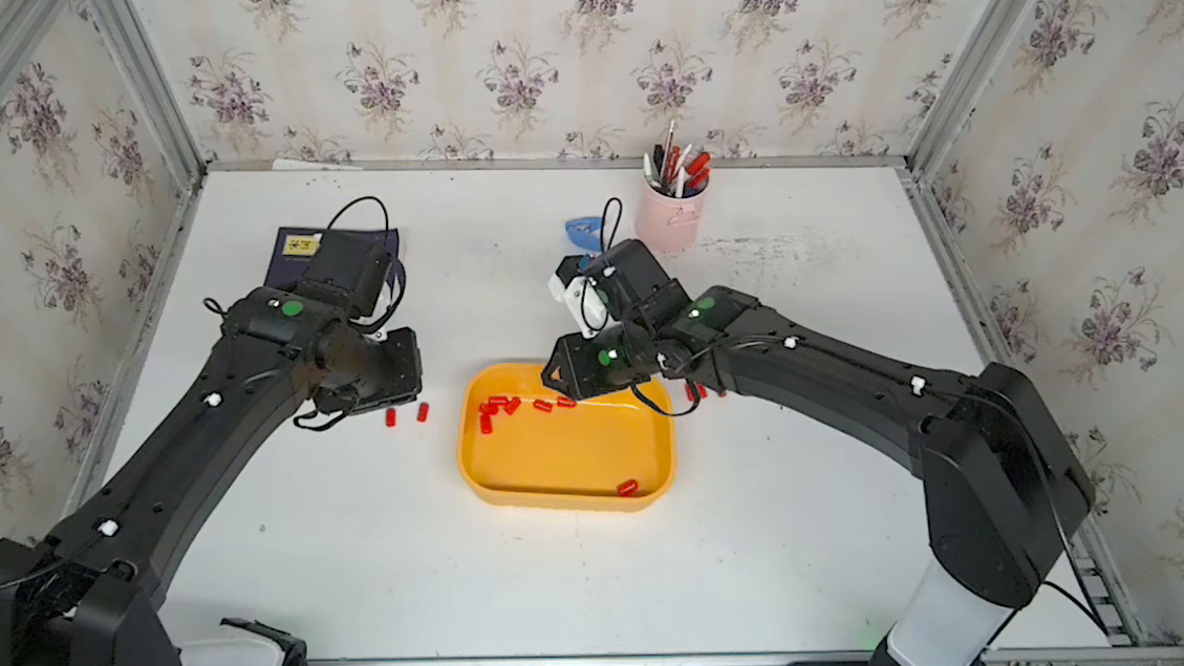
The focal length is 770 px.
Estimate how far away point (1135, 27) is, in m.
0.87
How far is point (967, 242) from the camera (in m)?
1.18
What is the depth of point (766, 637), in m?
0.80
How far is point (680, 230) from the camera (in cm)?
106.5
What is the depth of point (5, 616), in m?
0.40
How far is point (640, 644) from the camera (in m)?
0.79
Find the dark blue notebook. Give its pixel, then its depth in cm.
(294, 246), 109.6 cm
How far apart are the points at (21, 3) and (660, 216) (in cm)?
80.2
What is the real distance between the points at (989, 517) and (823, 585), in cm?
44.0
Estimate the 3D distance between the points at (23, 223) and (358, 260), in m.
0.49
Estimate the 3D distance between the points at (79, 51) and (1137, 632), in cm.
143.4
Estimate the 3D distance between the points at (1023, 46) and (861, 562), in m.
0.71
